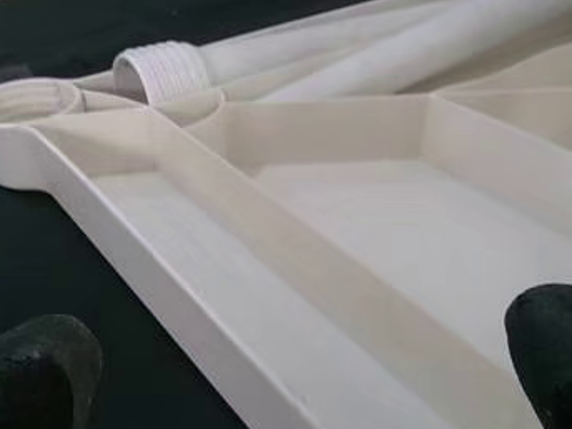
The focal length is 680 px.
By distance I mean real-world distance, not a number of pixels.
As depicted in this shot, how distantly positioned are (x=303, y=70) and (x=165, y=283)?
0.165 m

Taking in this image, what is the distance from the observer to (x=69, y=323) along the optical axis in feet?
0.311

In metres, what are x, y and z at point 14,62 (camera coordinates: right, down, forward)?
(-0.173, -0.096, 0.425)

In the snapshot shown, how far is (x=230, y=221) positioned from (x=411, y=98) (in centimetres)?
10.5

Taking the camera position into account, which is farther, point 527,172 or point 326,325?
point 527,172

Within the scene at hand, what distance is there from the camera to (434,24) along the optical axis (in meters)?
0.366

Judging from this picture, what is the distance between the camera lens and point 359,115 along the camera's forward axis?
0.306 meters

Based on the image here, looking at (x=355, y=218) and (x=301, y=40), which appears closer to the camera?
(x=355, y=218)

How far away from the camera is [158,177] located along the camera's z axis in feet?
0.961

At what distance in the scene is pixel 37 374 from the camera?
79mm

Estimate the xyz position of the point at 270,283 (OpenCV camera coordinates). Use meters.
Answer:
(-0.005, 0.024, 0.232)

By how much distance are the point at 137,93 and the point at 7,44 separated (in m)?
0.198

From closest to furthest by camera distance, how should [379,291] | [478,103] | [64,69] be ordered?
[379,291] → [478,103] → [64,69]

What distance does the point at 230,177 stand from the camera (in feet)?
0.880

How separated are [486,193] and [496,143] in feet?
0.069

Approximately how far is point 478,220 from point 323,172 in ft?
0.235

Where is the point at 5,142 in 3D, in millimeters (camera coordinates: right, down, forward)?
(-122, -31, 290)

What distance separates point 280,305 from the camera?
0.731 ft

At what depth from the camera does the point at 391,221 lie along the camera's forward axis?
26.3 centimetres

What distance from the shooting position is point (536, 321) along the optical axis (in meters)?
0.093

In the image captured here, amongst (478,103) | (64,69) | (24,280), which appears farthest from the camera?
(64,69)

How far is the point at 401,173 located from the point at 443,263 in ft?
0.219

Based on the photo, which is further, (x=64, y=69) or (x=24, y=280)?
(x=64, y=69)
